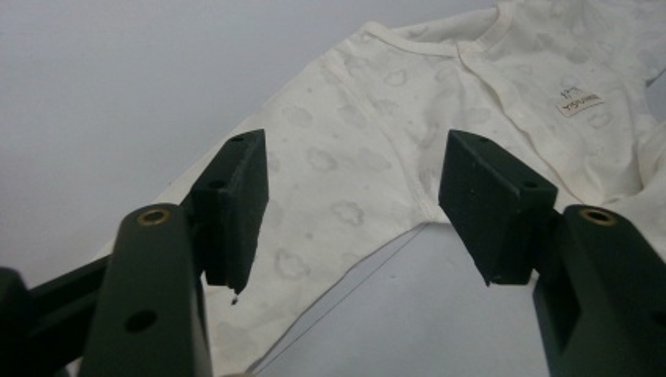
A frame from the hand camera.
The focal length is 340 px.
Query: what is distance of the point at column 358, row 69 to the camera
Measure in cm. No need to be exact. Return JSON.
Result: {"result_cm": 24}
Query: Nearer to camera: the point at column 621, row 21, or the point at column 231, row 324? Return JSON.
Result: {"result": "point at column 231, row 324"}
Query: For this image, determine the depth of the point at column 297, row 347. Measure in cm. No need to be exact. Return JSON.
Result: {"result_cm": 15}
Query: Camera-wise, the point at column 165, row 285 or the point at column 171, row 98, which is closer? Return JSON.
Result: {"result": "point at column 165, row 285"}
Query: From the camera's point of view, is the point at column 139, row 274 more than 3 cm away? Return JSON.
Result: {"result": true}
